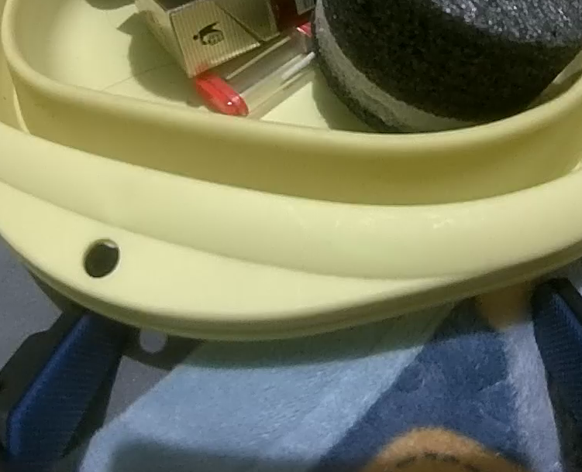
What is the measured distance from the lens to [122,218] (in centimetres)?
8.5

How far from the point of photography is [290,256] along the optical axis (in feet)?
0.26

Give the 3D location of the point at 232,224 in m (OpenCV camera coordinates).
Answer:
(-0.010, -0.002, 0.081)

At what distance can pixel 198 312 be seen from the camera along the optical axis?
7.9 cm

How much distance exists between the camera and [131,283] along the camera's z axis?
0.08m

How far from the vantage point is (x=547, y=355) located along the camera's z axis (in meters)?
0.11

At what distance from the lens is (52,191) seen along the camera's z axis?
0.290 ft

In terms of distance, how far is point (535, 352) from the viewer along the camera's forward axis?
0.11 metres

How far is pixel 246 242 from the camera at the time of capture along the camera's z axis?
0.08m

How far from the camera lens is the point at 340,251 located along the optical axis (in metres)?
0.08
